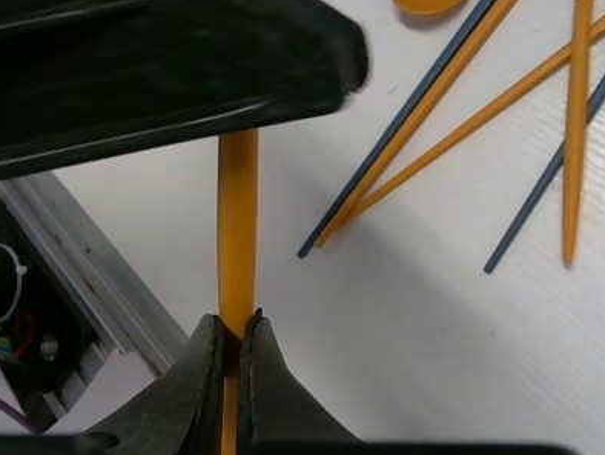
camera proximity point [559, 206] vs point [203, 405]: Point [203, 405].
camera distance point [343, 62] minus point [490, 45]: -22 cm.
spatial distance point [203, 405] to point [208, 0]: 7 cm.
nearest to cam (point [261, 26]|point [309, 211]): Point [261, 26].
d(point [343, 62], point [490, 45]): 25 cm.
